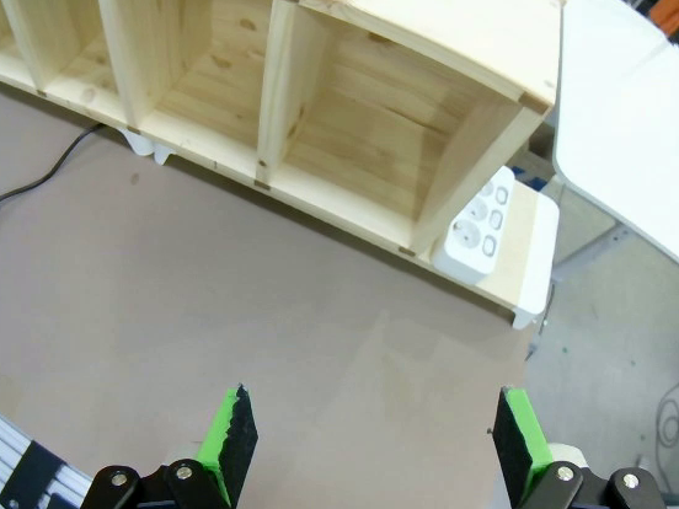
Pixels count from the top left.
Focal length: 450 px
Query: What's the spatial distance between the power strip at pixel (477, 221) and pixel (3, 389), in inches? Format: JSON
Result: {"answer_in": 24.8}
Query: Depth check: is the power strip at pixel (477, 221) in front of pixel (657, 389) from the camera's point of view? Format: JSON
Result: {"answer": true}
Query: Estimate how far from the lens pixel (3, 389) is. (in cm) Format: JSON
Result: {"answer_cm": 41.5}
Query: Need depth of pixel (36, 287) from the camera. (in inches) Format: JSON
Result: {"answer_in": 18.7}
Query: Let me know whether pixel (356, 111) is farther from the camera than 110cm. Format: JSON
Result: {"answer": false}
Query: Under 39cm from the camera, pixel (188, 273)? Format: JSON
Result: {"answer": false}
